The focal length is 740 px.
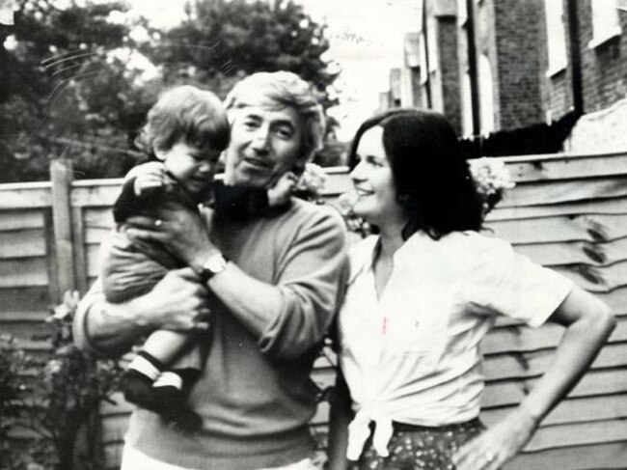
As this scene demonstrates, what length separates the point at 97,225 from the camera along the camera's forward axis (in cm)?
195

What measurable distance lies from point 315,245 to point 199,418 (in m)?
0.31

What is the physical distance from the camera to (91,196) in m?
1.86

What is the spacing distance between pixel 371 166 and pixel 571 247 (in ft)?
2.82

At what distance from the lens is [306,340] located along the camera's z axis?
108 centimetres

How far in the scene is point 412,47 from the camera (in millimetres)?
1634

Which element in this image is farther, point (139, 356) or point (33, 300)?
point (33, 300)

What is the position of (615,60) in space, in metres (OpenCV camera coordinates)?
(0.65, -0.38, 1.59)

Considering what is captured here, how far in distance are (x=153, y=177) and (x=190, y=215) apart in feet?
0.25

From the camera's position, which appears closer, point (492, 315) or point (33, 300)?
point (492, 315)

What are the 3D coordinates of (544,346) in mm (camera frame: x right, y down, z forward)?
(636, 308, 2031)

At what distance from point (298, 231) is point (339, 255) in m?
0.08

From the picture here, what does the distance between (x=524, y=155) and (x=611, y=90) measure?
246mm

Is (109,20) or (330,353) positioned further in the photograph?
(330,353)

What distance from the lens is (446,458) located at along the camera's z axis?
3.73 feet

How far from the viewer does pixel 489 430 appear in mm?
1133

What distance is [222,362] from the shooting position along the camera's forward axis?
112 centimetres

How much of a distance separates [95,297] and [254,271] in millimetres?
255

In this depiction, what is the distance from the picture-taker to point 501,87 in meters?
1.68

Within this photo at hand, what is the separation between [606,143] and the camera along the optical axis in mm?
1771

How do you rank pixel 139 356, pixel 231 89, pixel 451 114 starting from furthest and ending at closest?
1. pixel 451 114
2. pixel 231 89
3. pixel 139 356

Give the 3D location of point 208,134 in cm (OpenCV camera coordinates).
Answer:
(-16, -15, 111)

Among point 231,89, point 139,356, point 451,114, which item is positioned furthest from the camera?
point 451,114
